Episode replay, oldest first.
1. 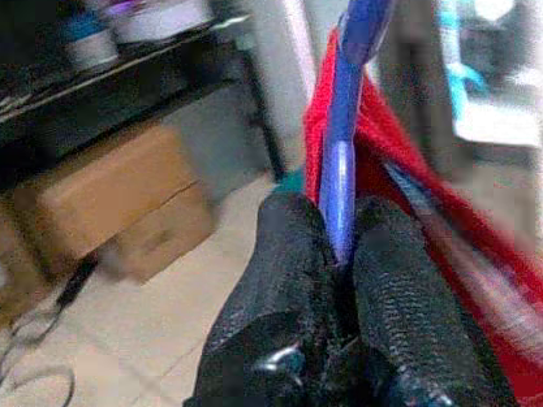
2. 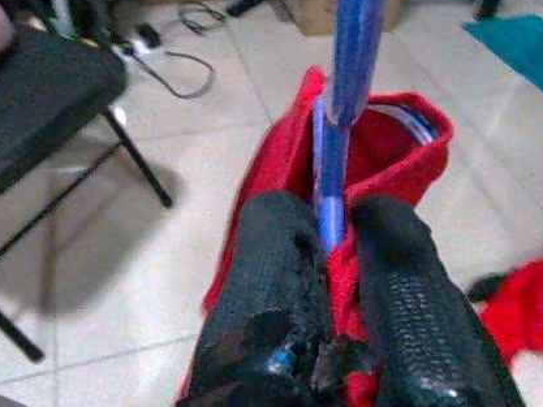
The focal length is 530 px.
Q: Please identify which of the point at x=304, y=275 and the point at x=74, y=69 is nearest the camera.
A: The point at x=304, y=275
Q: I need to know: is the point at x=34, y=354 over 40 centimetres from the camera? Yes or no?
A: Yes
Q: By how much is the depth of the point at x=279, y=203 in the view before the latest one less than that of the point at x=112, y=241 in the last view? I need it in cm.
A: 98.8 centimetres
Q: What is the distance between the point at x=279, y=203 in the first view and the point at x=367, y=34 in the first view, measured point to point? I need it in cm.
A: 3.0 centimetres
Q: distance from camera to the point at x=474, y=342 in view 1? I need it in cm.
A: 6.3 centimetres
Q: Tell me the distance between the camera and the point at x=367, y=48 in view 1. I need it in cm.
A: 7.8 centimetres
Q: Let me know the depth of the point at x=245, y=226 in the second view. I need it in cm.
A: 8.2 centimetres
